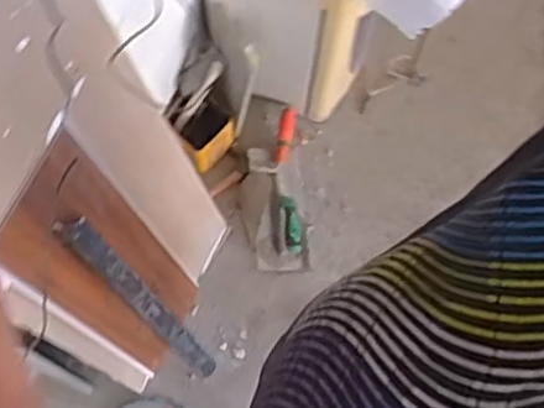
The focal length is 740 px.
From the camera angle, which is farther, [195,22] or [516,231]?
[195,22]

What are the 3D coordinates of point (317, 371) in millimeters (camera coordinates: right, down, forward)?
(25, 93, 413)

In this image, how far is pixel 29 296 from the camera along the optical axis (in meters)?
1.021

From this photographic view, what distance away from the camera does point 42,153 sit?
91.0 cm

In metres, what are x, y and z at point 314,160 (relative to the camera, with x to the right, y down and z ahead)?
(0.093, -0.096, 1.636)

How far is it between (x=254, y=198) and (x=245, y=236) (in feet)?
0.269

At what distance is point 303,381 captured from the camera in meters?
0.422

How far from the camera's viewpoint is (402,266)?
41.6 centimetres

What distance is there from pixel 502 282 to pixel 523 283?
0.040ft

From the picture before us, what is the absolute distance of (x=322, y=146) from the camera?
1654 millimetres

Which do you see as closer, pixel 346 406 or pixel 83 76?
pixel 346 406

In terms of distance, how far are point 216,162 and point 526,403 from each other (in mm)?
1335

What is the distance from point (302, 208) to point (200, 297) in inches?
11.30

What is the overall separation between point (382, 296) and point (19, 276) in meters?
0.702

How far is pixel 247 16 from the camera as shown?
1390 millimetres

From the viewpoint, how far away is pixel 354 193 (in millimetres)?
1624

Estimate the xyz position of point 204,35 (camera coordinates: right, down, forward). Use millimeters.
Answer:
(-130, -325, 1433)

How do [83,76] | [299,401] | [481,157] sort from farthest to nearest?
[481,157], [83,76], [299,401]

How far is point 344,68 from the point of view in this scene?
1558 mm

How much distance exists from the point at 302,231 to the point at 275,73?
1.108 ft

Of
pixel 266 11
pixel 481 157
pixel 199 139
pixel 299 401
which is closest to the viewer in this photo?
pixel 299 401

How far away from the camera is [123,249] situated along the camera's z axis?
4.027ft
